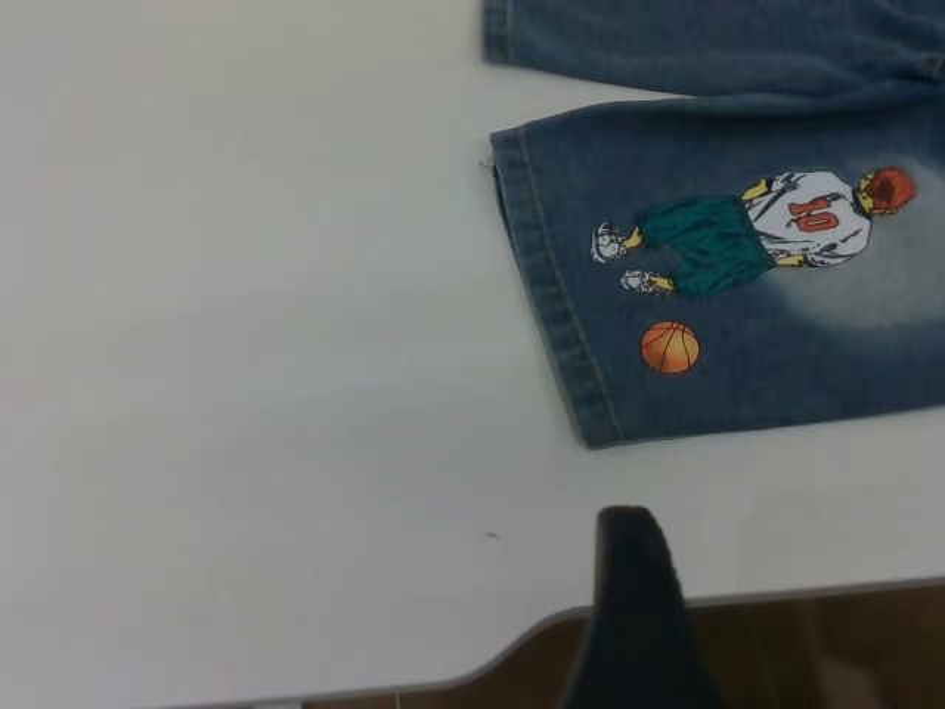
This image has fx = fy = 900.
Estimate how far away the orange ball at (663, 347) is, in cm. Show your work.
Actual span ~ 2.5 cm
Opposite edges: (641, 347), (699, 347)
Apparent span = 699 - 641 = 58 px
Depth = focal length * actual span / apparent span = 900 * 2.5 / 58 = 38.8 cm
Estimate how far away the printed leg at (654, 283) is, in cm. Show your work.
Actual span ~ 2.4 cm
Opposite edges: (622, 278), (675, 287)
Apparent span = sqrt((675 - 622)**2 + (287 - 278)**2) = 54 px
Depth = focal length * actual span / apparent span = 900 * 2.4 / 54 = 40.0 cm
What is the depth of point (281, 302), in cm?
42.7
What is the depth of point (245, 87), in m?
0.500
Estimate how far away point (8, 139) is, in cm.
49.6
